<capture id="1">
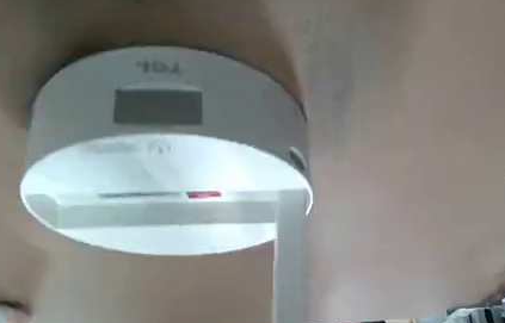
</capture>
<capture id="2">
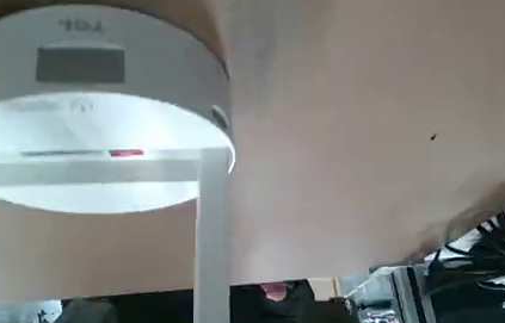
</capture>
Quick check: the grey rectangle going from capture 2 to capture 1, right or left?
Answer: Right.
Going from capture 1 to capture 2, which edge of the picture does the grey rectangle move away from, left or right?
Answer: Right.
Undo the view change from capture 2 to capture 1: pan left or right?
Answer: Right.
